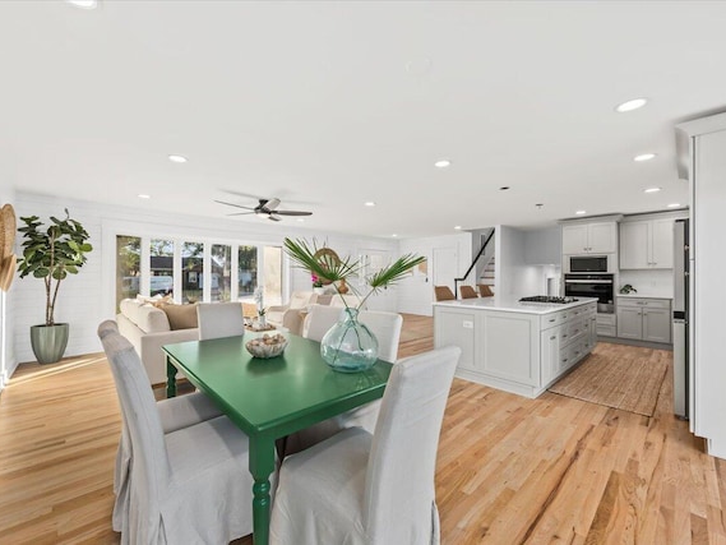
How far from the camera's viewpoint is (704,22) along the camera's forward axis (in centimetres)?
143

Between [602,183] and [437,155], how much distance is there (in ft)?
7.67

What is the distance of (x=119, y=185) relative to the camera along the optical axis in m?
3.85

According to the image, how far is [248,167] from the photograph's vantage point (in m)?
3.25

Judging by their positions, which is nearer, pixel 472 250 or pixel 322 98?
pixel 322 98

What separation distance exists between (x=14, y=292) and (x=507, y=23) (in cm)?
606

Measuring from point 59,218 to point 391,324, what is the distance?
206 inches

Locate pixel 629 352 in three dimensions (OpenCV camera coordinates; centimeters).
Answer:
(408, 123, 510)

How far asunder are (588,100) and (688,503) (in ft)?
7.73

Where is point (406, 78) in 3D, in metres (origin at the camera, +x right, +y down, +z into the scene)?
(0.24, -1.07, 1.79)

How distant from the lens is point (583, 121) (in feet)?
7.70

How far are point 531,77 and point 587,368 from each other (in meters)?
3.90

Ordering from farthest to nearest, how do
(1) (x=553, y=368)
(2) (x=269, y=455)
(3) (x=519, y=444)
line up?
(1) (x=553, y=368) > (3) (x=519, y=444) > (2) (x=269, y=455)

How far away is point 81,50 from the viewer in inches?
59.8

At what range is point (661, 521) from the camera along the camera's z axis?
1673 millimetres

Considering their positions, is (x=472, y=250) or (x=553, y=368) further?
(x=472, y=250)

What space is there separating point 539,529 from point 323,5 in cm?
256

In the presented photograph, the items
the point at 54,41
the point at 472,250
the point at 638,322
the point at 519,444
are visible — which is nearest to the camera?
the point at 54,41

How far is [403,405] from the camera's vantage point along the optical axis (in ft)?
3.36

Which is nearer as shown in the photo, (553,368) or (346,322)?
(346,322)

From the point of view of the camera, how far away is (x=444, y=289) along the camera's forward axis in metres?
4.64

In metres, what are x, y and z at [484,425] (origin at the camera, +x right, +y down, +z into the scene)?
(0.98, 1.25, 2.67)

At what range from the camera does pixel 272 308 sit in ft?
19.5
